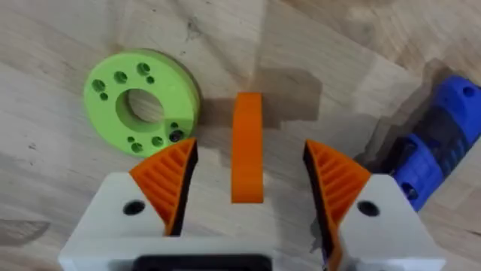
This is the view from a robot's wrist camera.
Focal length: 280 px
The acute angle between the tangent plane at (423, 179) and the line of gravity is 81 deg.
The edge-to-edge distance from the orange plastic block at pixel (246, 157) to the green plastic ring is 30 mm.
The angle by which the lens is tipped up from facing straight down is 29 deg.
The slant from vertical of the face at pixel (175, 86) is 85 deg.
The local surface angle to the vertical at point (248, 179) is 56 deg.
